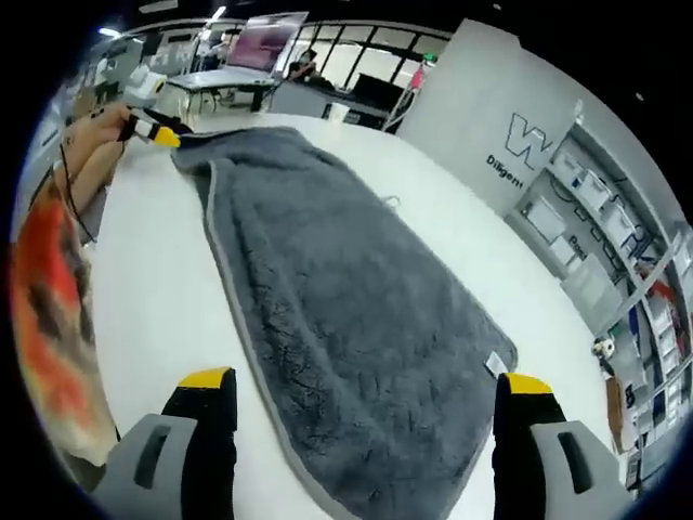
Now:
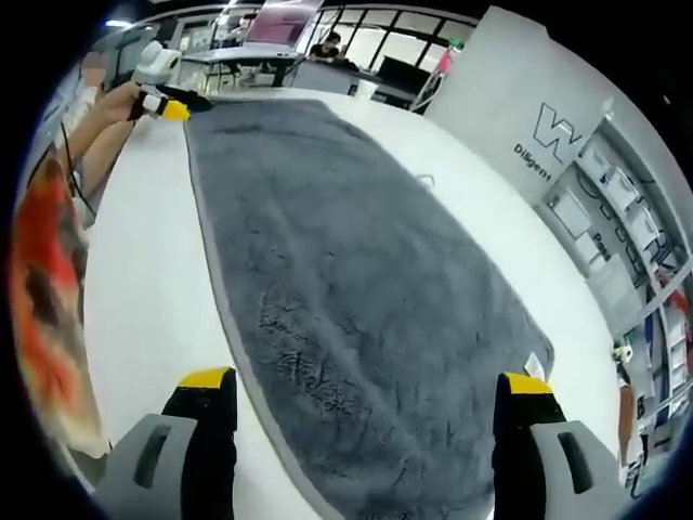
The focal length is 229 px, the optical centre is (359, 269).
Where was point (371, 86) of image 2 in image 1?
[344, 108]
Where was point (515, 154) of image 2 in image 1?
[488, 165]
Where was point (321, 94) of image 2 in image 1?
[296, 120]
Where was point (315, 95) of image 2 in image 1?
[291, 122]
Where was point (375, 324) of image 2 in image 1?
[343, 327]
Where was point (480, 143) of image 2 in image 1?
[452, 157]
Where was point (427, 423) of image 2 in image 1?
[388, 409]
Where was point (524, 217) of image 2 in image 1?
[491, 228]
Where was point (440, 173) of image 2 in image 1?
[407, 193]
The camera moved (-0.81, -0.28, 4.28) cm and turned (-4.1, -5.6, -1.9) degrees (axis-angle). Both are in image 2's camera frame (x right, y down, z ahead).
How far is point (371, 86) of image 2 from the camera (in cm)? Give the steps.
Match in image 1: (344, 108)
Lens distortion: too large to triangulate
Estimated depth: about 63.5 cm
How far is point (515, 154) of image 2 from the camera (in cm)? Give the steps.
Match in image 1: (488, 165)
Lens distortion: too large to triangulate
Estimated depth: about 185.1 cm
